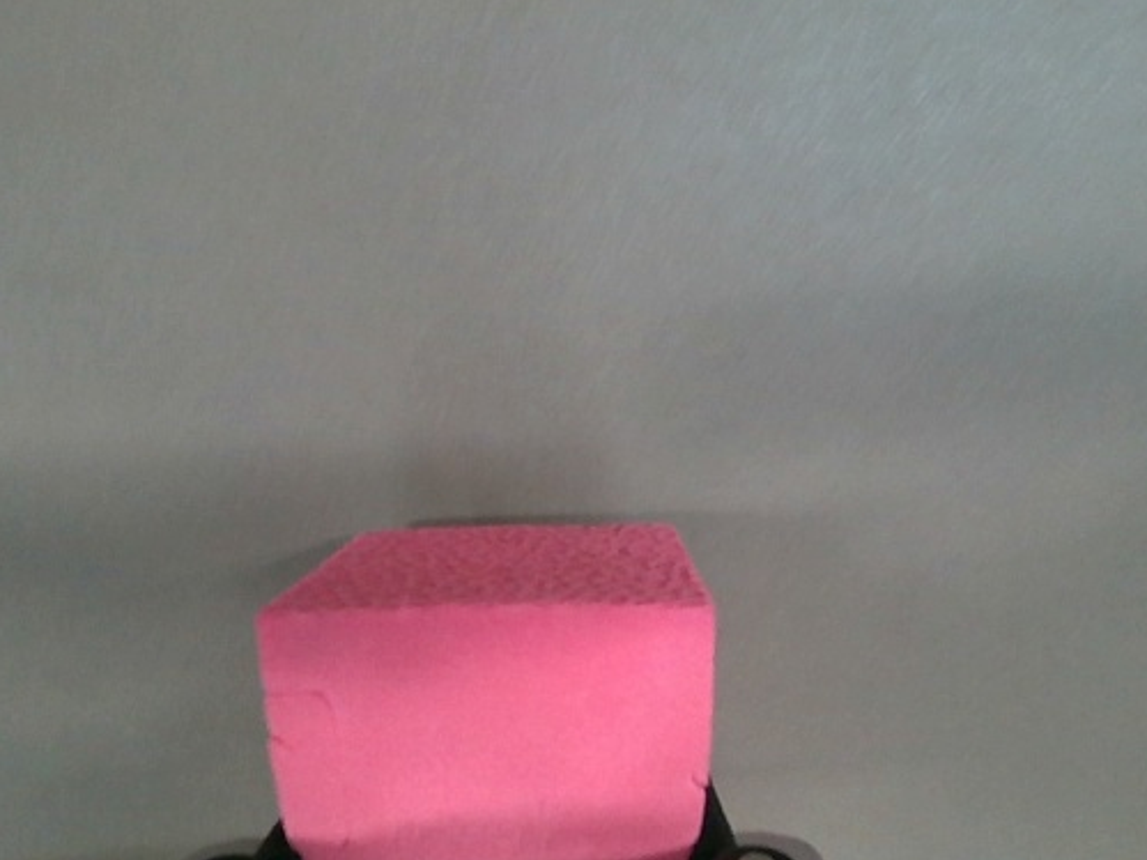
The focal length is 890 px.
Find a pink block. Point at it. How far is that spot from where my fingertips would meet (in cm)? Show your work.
Where the fingertips would meet: at (512, 785), depth: about 16.4 cm
Pink block: at (490, 693), depth: about 11.3 cm
Forward = object depth - fingertip depth = 11.3 - 16.4 = -5.1 cm
Right of the fingertips: about 0.1 cm
Down from the fingertips: about -3.0 cm
Straight-line distance = sqrt(forward^2 + right^2 + down^2) = sqrt((-5.1)^2 + 0.1^2 + (-3.0)^2) = 5.9 cm
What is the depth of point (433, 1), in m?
0.167
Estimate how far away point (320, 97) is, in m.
0.169
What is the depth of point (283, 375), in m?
0.176
